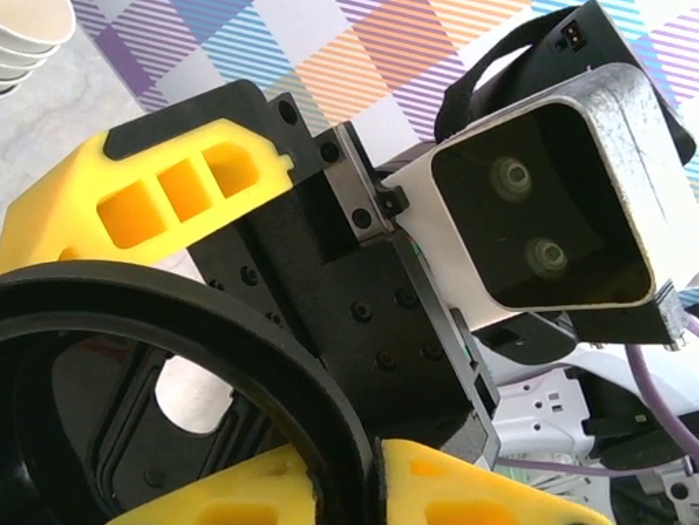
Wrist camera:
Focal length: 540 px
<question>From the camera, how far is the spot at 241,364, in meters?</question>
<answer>It's about 0.068 m away.</answer>
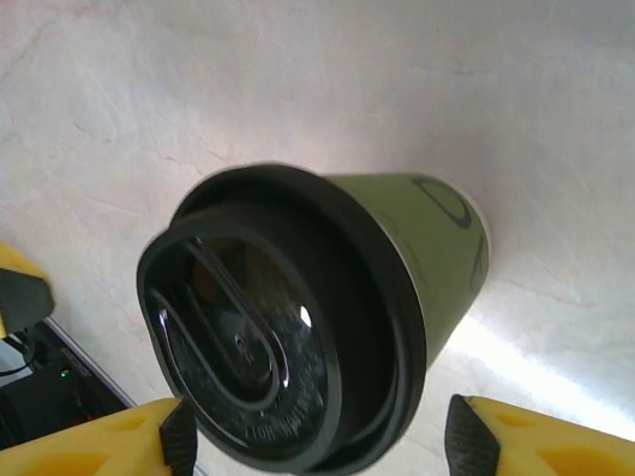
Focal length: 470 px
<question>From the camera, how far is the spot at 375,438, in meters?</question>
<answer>It's about 0.110 m away.</answer>
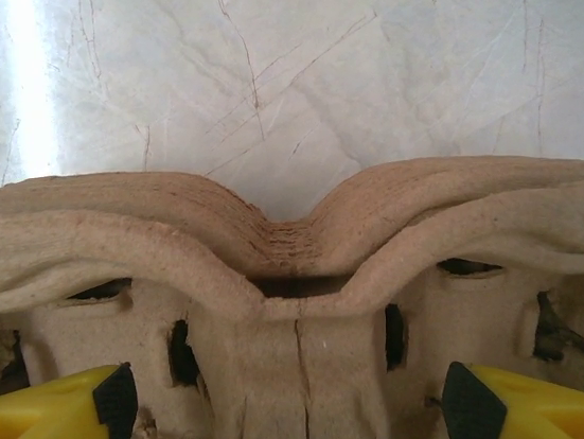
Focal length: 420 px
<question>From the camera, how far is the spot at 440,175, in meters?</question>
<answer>It's about 0.089 m away.</answer>
